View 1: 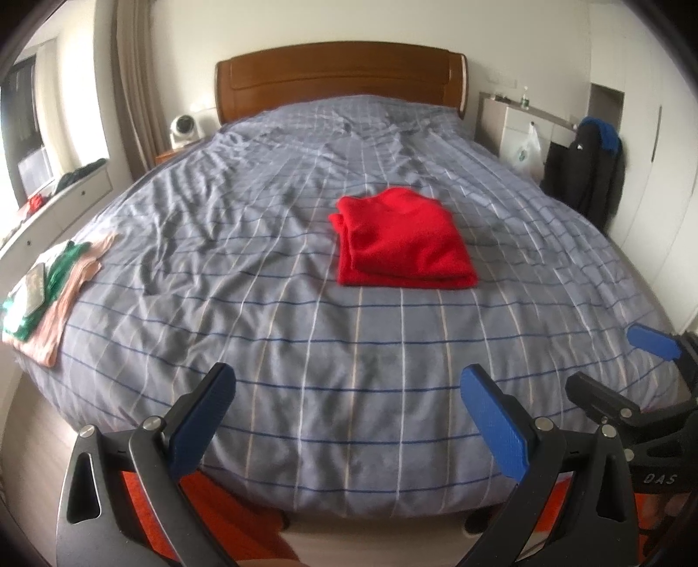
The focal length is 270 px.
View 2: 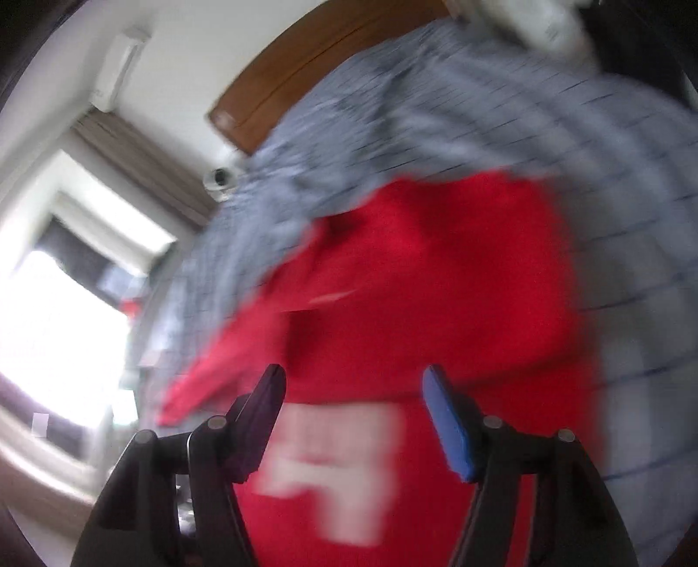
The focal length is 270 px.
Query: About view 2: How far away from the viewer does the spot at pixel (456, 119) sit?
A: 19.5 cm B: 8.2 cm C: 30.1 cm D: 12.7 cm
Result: C: 30.1 cm
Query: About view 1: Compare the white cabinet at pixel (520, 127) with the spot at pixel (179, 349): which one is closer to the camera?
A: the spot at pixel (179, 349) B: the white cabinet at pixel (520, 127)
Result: A: the spot at pixel (179, 349)
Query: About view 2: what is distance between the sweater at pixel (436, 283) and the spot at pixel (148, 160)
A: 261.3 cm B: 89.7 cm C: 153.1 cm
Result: A: 261.3 cm
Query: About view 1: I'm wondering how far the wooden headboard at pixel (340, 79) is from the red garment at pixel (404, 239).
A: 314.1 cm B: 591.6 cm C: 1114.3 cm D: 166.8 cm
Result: D: 166.8 cm
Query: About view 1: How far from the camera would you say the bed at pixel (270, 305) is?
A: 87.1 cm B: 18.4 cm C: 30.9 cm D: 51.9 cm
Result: C: 30.9 cm
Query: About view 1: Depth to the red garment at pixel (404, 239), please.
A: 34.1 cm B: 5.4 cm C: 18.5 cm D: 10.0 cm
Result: A: 34.1 cm
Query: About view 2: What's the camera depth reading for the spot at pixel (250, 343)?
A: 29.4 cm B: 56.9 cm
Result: A: 29.4 cm
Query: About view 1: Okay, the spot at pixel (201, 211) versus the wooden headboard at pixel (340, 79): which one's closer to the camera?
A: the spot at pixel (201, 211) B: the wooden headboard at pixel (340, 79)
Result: A: the spot at pixel (201, 211)
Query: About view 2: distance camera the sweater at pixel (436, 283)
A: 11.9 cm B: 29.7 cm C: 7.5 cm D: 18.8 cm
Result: D: 18.8 cm
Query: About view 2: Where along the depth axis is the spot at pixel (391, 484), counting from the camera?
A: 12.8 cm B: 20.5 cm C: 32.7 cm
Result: A: 12.8 cm
